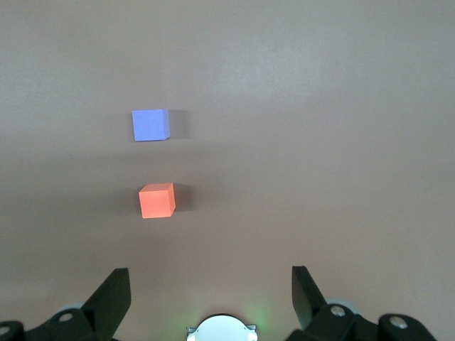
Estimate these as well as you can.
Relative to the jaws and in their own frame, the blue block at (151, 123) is 143 millimeters to the left, 110 millimeters up and 405 millimeters forward.
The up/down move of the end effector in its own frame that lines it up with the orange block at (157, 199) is 49 millimeters down.
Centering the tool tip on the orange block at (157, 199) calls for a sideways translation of 139 millimeters to the left.
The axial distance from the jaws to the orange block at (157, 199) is 424 millimeters.
